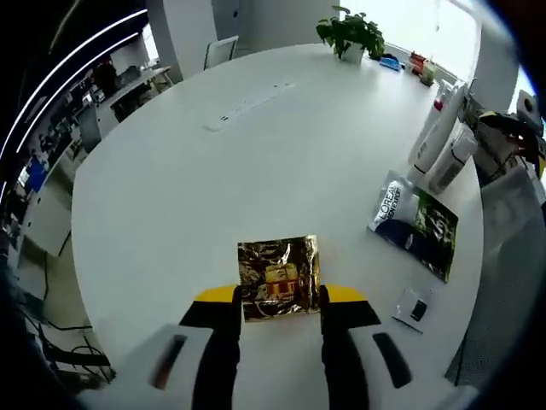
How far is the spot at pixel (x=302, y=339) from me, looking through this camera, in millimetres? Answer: 143mm
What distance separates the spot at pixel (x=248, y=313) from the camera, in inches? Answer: 4.5in
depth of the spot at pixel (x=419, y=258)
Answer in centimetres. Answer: 16.7cm
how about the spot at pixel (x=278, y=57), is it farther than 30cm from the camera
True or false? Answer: true
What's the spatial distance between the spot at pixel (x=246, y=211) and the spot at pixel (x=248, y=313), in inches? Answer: 5.3in
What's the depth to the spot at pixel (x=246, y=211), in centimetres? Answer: 22.6cm
